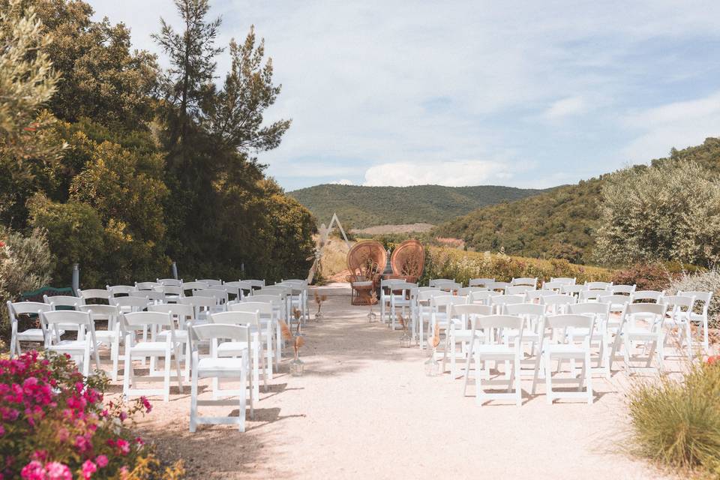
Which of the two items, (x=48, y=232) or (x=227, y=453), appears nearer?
(x=227, y=453)

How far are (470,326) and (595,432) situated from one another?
4.07 metres

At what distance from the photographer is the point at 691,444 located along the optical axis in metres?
4.02

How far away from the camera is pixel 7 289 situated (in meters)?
8.85

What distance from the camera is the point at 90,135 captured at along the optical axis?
1273 centimetres

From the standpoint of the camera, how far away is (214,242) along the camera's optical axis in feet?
56.6

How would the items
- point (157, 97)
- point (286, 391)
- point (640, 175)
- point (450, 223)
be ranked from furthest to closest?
1. point (450, 223)
2. point (640, 175)
3. point (157, 97)
4. point (286, 391)

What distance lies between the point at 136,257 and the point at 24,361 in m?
9.80

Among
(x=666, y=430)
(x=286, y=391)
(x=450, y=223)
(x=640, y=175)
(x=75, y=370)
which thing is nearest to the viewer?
(x=666, y=430)

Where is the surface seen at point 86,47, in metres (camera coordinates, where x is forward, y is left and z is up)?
(15.57, 7.38, 5.19)

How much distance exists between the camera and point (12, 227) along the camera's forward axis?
1116 centimetres

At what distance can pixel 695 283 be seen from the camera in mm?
11555

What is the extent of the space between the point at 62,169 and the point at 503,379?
9755mm

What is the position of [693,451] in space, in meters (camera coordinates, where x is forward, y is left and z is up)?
(4.00, -2.31, -1.46)

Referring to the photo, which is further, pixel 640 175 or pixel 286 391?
pixel 640 175

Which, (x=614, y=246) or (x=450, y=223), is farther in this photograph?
(x=450, y=223)

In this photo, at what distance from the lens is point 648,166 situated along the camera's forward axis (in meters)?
21.0

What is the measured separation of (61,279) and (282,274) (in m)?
9.52

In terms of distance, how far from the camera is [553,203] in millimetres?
31406

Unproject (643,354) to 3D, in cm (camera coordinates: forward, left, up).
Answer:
(828, -406, -164)

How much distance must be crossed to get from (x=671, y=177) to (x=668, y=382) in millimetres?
15557

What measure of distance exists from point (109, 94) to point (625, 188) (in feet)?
51.8

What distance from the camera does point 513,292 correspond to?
9406mm
